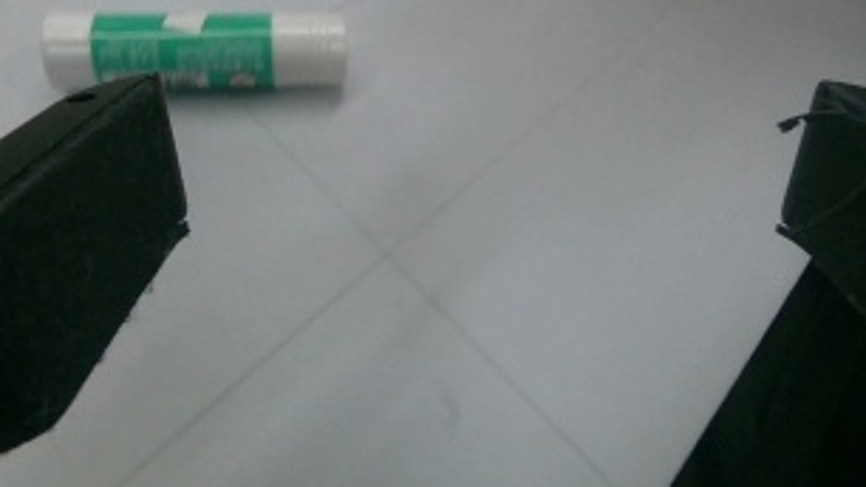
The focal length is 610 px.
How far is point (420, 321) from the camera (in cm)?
18.6
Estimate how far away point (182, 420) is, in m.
0.160
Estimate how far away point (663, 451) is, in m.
0.180
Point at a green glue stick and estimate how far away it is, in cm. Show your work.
Pixel: (193, 52)
Edge pixels: (43, 52), (346, 52)
Size in the image = 346 - 43 = 303 px
Actual size ≈ 9.4 cm
Distance from the camera = focal length · actual size / size in the image = 610 · 9.4 / 303 = 18.9 cm
